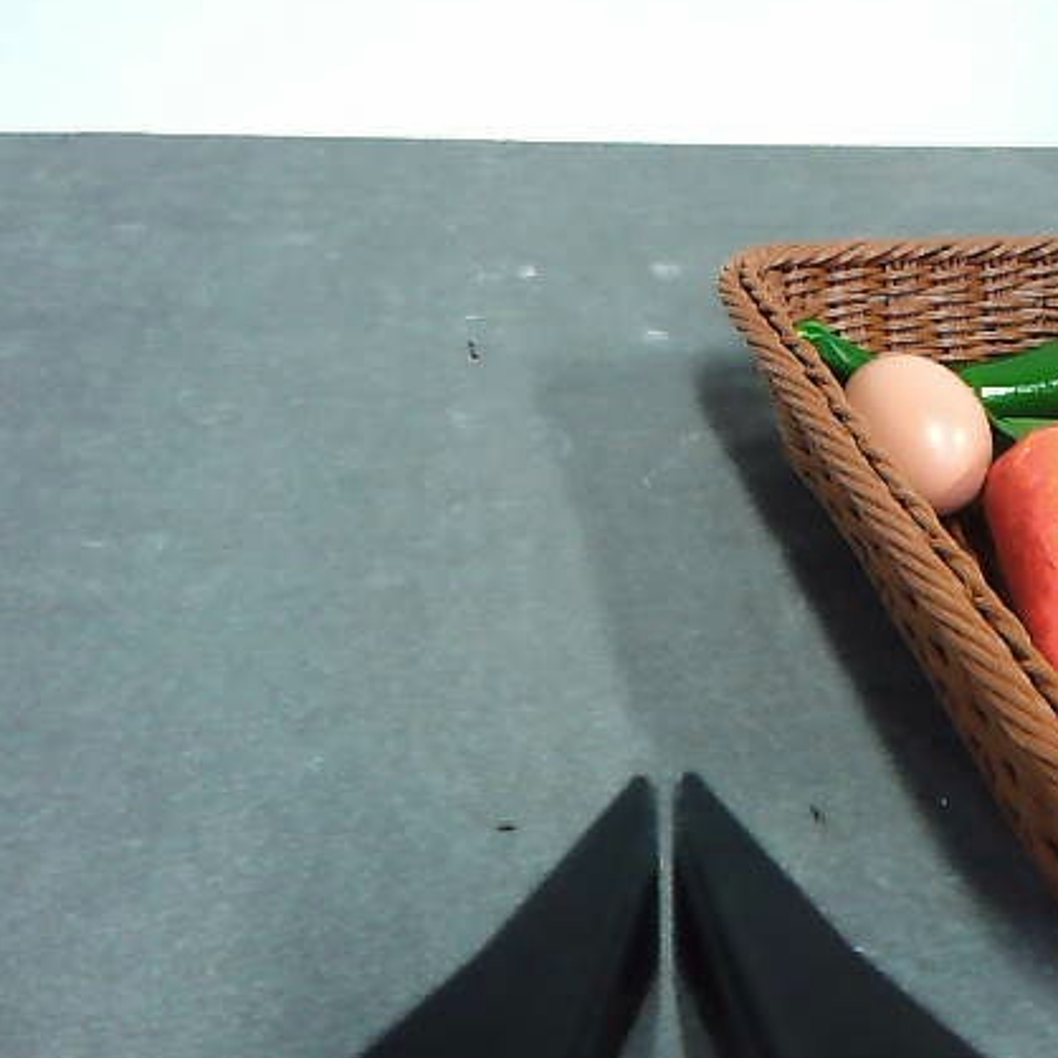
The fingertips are twelve centimetres off the table.
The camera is twenty-two centimetres above the table.
